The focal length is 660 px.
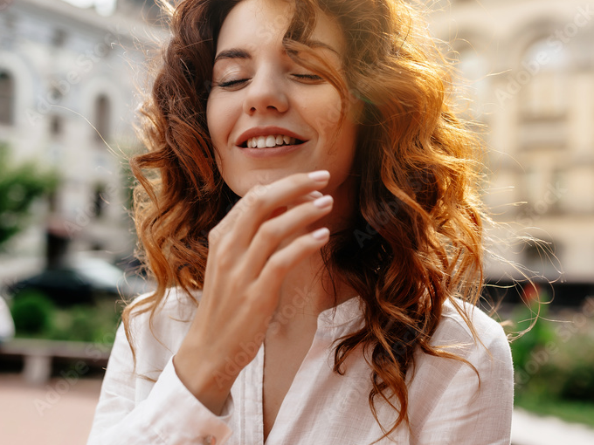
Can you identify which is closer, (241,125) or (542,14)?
(241,125)

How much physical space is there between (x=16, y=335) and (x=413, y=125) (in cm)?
1122

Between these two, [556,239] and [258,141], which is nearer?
[258,141]

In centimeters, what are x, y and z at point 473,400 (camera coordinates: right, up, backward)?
(38, -38, -142)

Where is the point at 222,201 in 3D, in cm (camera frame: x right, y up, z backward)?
(-20, 6, -182)

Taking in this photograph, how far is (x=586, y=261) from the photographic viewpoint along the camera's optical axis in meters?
20.6

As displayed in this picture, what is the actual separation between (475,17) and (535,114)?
3960 mm

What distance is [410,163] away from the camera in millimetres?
1587

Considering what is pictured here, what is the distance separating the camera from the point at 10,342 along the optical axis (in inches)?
389

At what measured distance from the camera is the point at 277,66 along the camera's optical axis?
1467mm

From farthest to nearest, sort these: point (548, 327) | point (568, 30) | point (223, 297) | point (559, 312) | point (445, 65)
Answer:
point (568, 30) > point (559, 312) > point (548, 327) > point (445, 65) > point (223, 297)

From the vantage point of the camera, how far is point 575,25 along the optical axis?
20.3 metres

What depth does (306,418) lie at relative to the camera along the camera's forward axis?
1485mm

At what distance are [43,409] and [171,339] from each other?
653 centimetres

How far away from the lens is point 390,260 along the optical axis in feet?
5.38

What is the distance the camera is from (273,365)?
162 centimetres

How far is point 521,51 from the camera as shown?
868 inches

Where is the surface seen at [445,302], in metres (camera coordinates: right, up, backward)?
(0.36, -0.20, -1.62)

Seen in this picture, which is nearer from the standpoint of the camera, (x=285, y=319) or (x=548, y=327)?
(x=285, y=319)

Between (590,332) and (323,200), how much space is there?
25.2 ft

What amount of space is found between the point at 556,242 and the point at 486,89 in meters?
5.57

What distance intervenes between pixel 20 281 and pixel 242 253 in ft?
49.4

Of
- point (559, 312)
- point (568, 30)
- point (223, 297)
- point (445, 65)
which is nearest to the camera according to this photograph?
point (223, 297)
